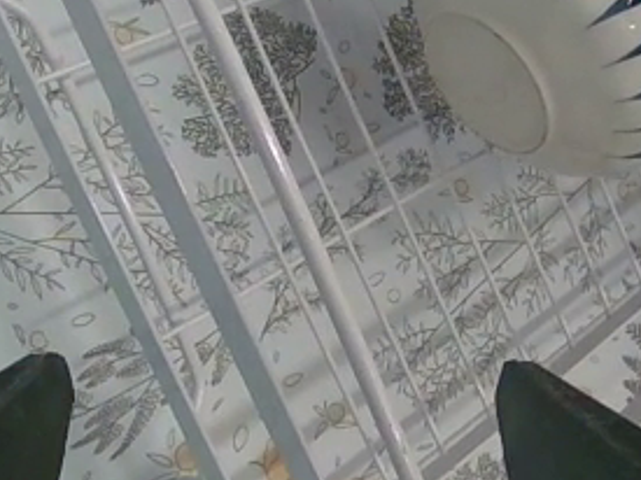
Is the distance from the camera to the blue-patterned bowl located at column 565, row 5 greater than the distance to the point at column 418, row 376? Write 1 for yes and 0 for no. 0
